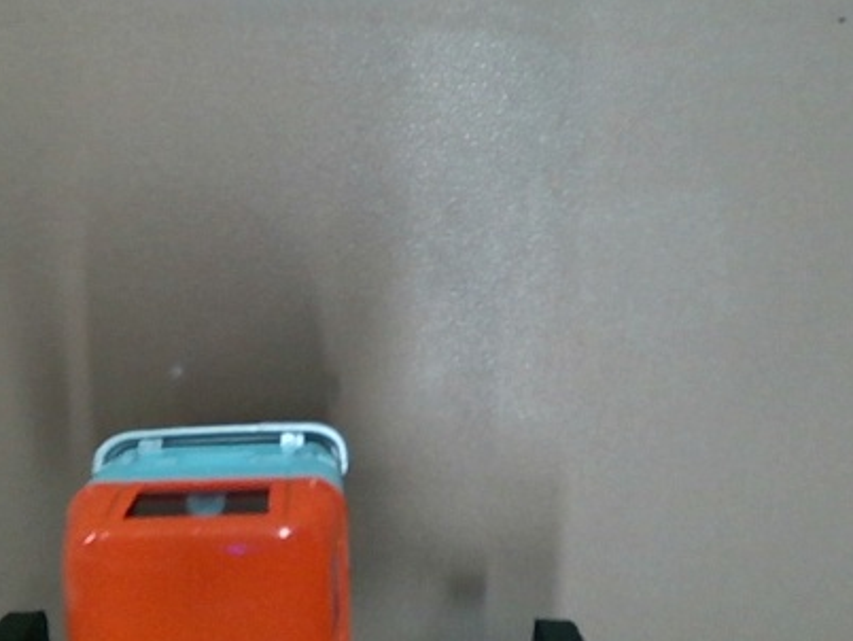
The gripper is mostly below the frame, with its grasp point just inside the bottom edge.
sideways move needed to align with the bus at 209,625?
left 1.2 cm
